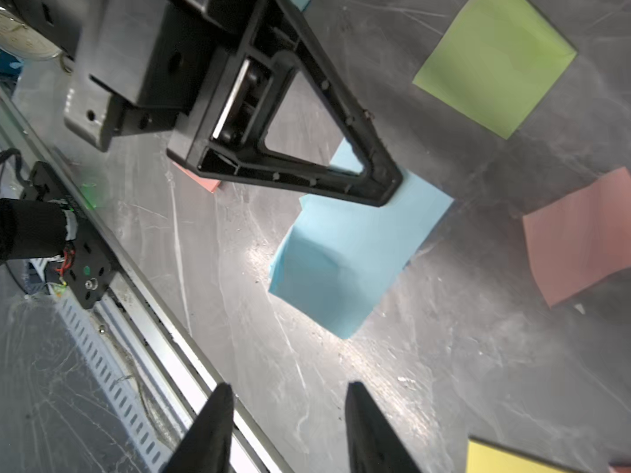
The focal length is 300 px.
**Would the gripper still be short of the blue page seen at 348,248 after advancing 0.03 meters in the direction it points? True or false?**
True.

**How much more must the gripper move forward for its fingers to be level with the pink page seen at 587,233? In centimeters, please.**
About 9.7 centimeters along the axis.

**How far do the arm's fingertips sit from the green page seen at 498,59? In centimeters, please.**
That's about 23.6 centimeters.

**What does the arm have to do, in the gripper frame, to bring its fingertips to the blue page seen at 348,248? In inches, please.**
It's 1.1 inches to the right, 0.9 inches up and 2.0 inches forward in the gripper's frame.

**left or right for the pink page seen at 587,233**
The answer is right.

